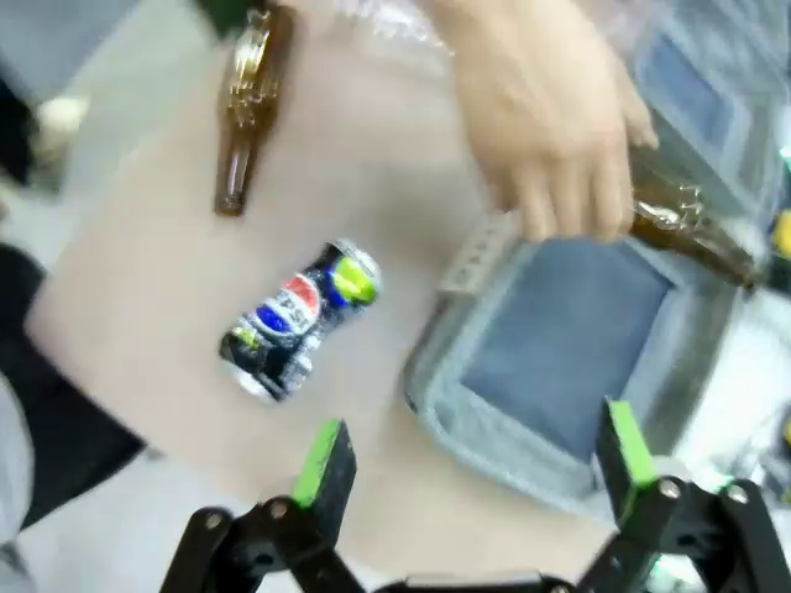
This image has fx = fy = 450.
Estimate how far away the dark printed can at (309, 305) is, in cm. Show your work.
Real size ≈ 12.5 cm
Endpoints: (241, 383), (358, 250)
Apparent size = sqrt((358 - 241)^2 + (383 - 250)^2) = 177 px
Depth = focal length * real size / apparent size = 450 * 12.5 / 177 = 31.8 cm
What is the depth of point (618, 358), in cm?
38.8
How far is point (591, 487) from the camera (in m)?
0.355
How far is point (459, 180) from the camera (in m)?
0.389
